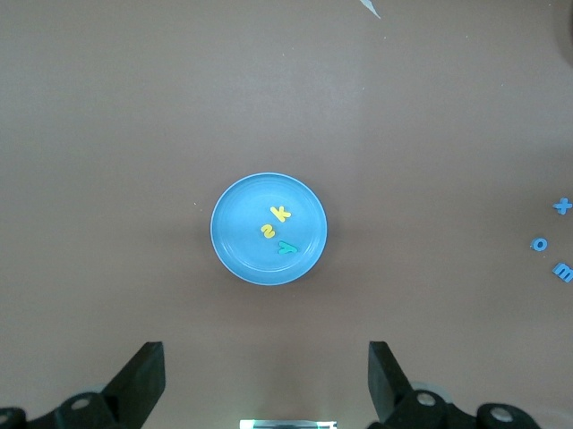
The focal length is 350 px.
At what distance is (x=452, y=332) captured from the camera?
0.666 m

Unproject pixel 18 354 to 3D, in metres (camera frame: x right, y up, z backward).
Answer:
(-0.512, -0.258, -0.651)

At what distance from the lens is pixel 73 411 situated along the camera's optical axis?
0.099 metres

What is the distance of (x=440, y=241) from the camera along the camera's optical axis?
630mm

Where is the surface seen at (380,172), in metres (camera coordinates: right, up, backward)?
(0.158, 0.079, -0.603)

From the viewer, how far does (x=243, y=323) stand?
0.651 meters

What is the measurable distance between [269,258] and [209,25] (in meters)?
0.398

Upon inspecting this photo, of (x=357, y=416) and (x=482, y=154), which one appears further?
(x=357, y=416)

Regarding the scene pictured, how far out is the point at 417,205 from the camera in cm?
61.6

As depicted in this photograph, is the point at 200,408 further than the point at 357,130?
Yes

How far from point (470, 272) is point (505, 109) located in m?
0.294

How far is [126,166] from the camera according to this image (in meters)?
0.590

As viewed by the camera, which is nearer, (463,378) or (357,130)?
(357,130)

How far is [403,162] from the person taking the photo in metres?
0.601

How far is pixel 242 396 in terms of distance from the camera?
2.237 feet

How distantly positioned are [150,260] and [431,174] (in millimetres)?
521

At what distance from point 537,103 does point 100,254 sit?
2.649ft
